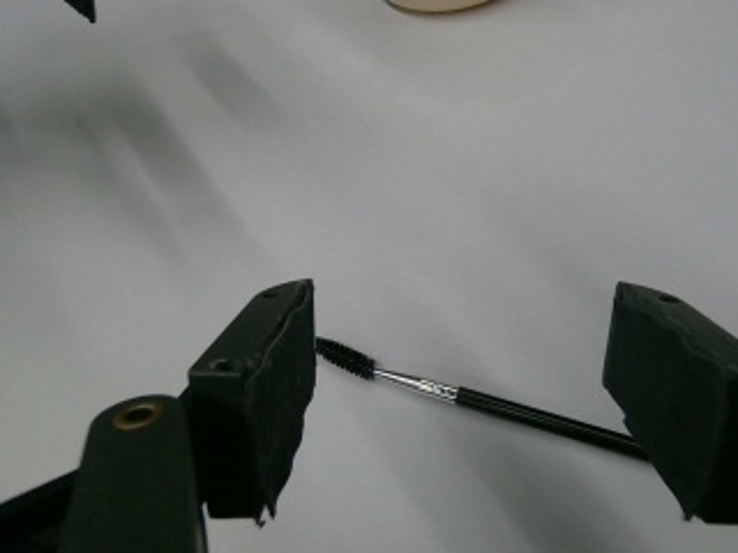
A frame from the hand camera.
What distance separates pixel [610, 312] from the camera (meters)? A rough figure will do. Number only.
0.16

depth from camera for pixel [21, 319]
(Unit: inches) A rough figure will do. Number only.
9

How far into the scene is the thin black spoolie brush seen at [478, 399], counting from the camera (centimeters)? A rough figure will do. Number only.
15

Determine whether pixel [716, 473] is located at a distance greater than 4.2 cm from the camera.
Yes.

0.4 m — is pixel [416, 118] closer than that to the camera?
Yes.

